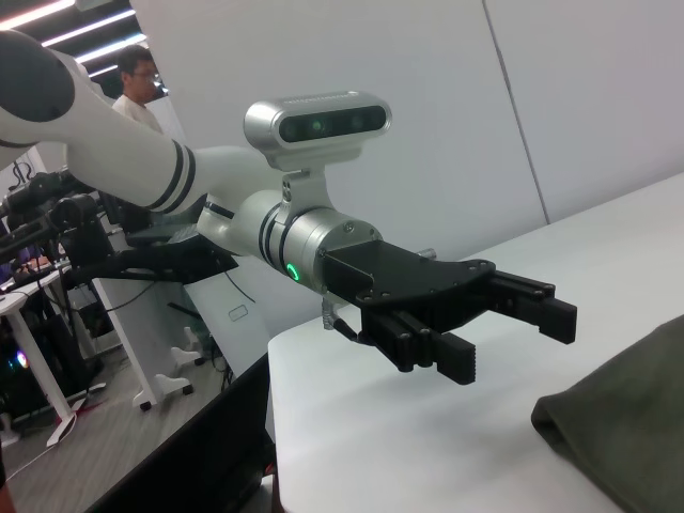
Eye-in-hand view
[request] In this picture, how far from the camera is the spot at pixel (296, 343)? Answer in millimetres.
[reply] 735 mm.
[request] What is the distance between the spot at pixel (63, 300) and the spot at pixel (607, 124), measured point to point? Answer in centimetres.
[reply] 399.5 cm.
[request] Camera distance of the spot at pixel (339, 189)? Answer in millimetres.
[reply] 801 mm.
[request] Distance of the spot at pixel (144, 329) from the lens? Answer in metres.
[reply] 3.224 m.
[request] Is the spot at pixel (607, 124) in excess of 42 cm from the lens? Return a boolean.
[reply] True
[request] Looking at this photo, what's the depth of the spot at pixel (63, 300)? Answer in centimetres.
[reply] 418.1 cm.
